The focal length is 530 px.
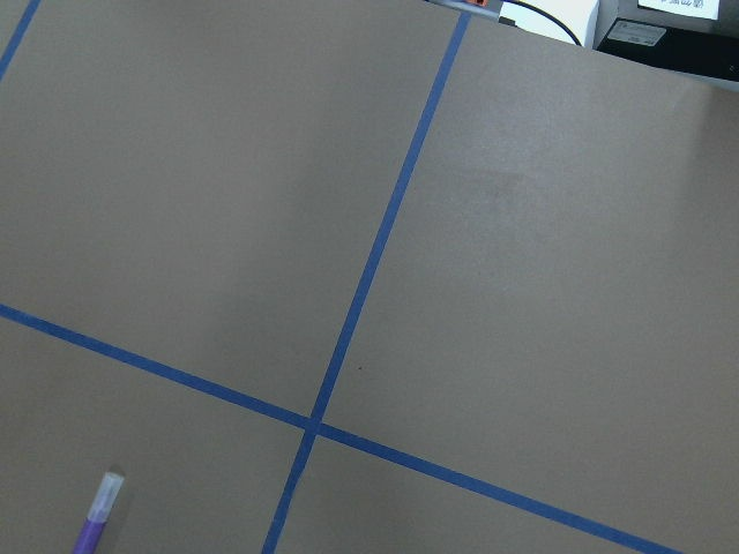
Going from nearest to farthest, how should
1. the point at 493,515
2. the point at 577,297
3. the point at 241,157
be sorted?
the point at 493,515 → the point at 577,297 → the point at 241,157

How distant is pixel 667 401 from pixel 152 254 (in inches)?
17.86

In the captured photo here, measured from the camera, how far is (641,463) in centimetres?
42.8

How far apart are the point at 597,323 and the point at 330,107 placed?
0.30 metres

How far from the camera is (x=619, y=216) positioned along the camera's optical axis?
463 mm

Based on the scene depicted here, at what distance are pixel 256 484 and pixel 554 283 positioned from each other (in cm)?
29.9

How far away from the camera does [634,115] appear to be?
47.8 centimetres

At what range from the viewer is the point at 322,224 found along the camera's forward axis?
47.1 centimetres

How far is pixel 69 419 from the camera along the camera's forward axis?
448 mm

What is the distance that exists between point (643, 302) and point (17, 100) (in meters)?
0.60

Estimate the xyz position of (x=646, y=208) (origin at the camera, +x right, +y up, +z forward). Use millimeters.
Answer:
(241, 58, 464)

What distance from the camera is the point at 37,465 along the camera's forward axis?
442mm

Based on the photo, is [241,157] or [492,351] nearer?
[492,351]

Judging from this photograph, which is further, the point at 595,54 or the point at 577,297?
the point at 595,54

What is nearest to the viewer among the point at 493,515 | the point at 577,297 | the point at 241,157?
the point at 493,515

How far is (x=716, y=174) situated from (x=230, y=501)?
0.50 m

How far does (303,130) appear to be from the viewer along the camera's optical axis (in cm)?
48.7

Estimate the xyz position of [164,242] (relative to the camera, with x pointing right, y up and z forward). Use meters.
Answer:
(-0.182, 0.029, 0.472)

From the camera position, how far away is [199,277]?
0.47 meters

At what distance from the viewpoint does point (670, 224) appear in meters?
0.46

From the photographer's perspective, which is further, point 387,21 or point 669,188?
point 387,21

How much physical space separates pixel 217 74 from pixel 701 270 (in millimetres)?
466

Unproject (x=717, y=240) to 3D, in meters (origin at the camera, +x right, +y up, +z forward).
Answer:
(0.299, 0.030, 0.457)
